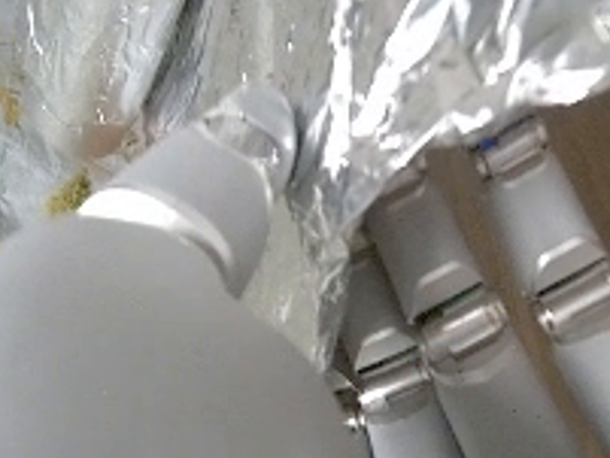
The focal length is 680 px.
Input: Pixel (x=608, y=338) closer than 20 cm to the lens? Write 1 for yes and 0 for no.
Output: 1
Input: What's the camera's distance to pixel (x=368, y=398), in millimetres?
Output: Its depth is about 112 mm.
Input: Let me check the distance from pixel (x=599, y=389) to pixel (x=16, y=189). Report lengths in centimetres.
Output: About 58.5 cm apart.
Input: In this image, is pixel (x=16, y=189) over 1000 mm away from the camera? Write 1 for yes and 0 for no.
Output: 0
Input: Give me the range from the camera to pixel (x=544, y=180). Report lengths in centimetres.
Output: Roughly 11.2 cm from the viewpoint.
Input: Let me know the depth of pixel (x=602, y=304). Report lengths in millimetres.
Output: Maybe 99 mm.
